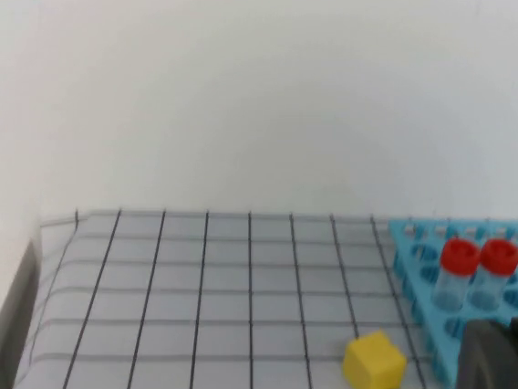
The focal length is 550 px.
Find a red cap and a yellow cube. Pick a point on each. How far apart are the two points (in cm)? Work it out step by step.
Red cap: pixel (461, 254), depth ≈ 47.7 cm
Yellow cube: pixel (374, 363), depth ≈ 46.4 cm
Difference in the image plane ≈ 11.8 cm
Depth difference = 47.7 - 46.4 = 1.3 cm
Straight-line distance = √(difference in the image plane² + depth difference²) = √(11.8² + 1.3²) = 11.9 cm
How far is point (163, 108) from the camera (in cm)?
60.9
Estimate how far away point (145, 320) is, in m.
0.534
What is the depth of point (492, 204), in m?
0.684
